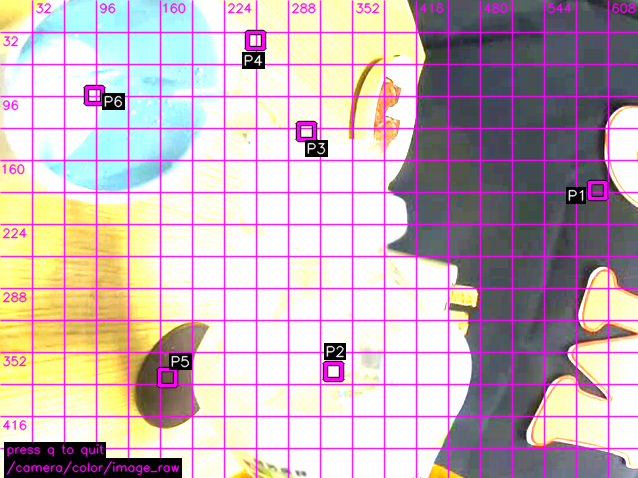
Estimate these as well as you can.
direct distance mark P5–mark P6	26.1 cm
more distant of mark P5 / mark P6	mark P5
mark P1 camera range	57.1 cm
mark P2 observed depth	6.7 cm
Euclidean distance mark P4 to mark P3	15.0 cm
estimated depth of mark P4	30.4 cm
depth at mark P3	43.4 cm
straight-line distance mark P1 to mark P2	71.5 cm
